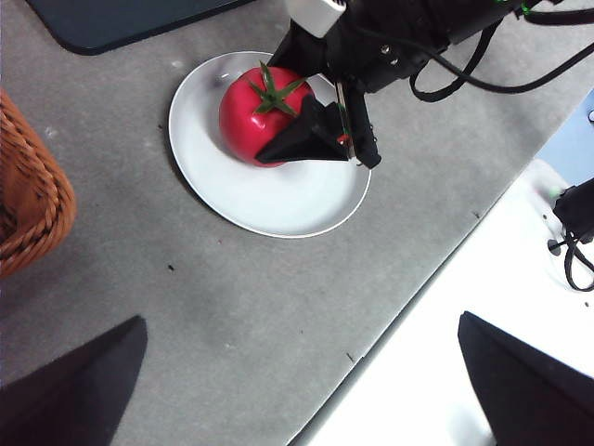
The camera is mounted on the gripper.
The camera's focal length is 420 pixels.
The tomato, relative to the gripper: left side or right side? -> left
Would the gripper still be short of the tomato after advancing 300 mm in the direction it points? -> No
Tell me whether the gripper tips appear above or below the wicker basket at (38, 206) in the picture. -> Below
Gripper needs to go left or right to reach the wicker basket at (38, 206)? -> left
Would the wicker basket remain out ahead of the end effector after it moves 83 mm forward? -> Yes
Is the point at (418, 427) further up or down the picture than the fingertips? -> Down
